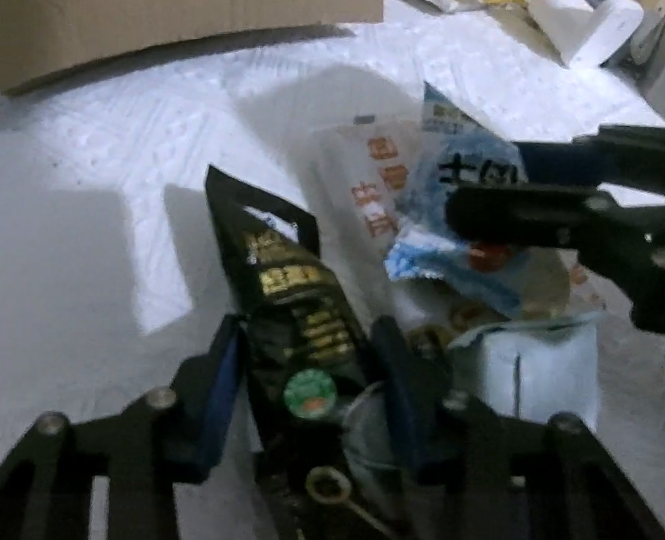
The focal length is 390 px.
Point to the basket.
I can't tell, because I don't see any basket.
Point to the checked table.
I can't tell, because I don't see any checked table.
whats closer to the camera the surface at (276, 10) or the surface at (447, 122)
The surface at (447, 122), it seems.
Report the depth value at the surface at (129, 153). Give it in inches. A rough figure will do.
6 inches.
